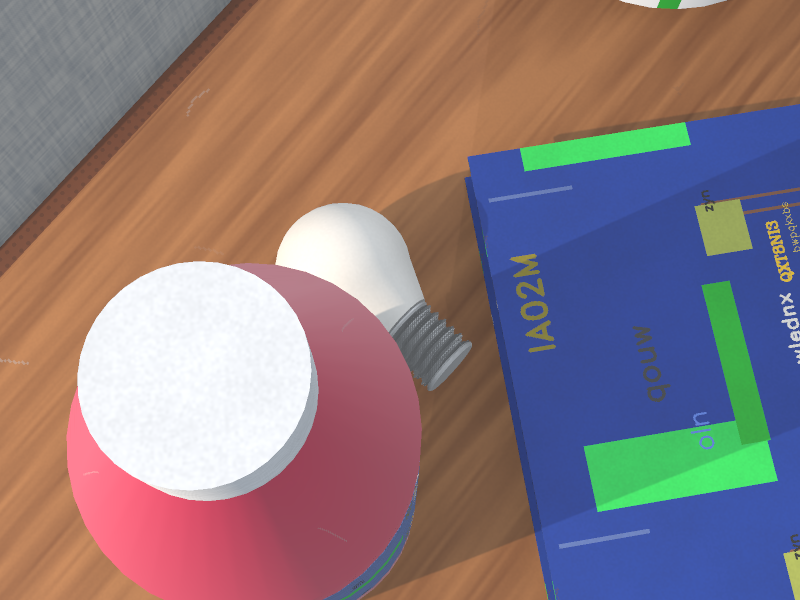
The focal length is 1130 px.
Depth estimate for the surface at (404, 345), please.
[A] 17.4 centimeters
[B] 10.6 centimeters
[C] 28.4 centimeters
C

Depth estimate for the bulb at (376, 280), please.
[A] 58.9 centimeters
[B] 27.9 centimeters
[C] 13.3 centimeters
B

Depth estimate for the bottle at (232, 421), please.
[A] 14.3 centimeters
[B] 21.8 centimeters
A

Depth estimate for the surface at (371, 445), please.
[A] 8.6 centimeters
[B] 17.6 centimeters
B

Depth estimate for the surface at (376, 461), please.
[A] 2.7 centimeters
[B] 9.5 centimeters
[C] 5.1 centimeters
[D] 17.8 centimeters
D

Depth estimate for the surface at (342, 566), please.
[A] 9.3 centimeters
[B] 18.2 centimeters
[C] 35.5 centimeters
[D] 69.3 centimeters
B

